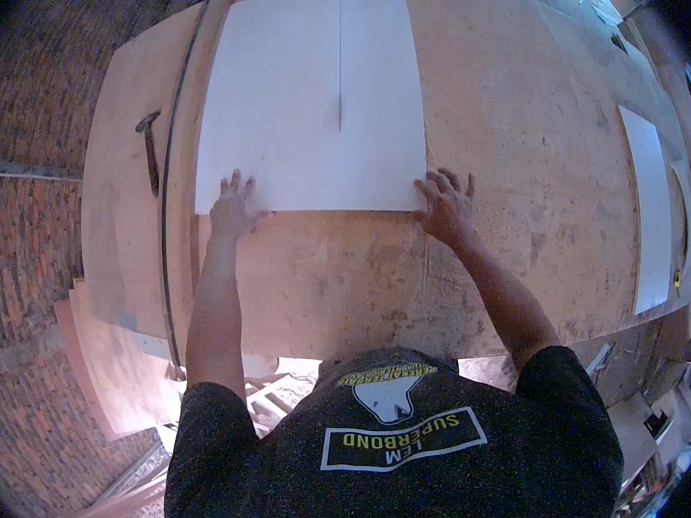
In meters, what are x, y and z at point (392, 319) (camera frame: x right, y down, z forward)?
(0.104, 0.132, 0.571)

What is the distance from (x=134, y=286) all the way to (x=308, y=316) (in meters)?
0.57

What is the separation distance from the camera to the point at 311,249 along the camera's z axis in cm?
57.1

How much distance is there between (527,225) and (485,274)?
24.2 cm

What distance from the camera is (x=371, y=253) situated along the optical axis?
56.2cm

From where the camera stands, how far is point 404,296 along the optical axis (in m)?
0.56

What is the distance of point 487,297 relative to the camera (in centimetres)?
41.0

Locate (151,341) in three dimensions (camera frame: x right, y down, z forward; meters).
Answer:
(-0.590, 0.253, 0.626)

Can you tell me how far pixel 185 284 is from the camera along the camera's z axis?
57.2 centimetres

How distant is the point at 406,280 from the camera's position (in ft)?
1.84

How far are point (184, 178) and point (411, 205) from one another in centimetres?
54.1

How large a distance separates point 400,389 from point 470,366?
1.25m

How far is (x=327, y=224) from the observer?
1.844 ft

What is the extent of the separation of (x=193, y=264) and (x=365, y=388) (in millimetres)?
499

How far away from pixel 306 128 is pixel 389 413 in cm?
54.3

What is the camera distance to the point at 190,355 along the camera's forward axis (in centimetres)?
30.9

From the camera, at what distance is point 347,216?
556 mm

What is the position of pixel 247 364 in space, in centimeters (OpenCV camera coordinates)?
(-25.0, 27.3, 61.5)
